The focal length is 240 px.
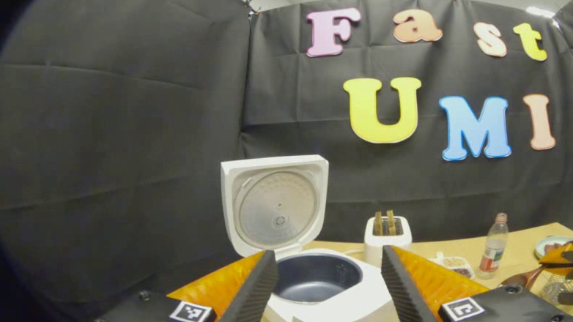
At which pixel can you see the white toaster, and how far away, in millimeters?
(387,236), 590 millimeters

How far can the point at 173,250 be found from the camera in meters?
0.790

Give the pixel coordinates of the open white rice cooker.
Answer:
(327, 307)

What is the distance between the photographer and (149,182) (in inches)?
29.32

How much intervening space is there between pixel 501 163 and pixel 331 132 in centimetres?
81.5

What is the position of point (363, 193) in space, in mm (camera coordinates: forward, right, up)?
(962, 326, -163)

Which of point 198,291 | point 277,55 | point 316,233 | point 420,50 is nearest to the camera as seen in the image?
point 198,291

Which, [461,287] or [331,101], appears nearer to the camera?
[461,287]

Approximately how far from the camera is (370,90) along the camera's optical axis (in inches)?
37.06

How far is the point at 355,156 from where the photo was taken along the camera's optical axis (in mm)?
975

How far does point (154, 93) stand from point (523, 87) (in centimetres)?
162.7

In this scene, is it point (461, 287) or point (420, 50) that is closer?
point (461, 287)

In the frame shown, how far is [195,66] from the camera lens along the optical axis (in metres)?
0.917

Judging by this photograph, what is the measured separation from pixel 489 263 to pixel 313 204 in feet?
1.820

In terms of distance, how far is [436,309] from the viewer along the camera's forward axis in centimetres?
6.3

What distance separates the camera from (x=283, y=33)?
1.145m

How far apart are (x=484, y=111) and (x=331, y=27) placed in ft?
2.970

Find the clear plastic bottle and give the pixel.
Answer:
(494, 245)

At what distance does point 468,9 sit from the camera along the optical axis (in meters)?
0.701

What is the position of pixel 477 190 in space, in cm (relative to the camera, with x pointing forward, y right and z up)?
(76.1, 81.5, -16.3)
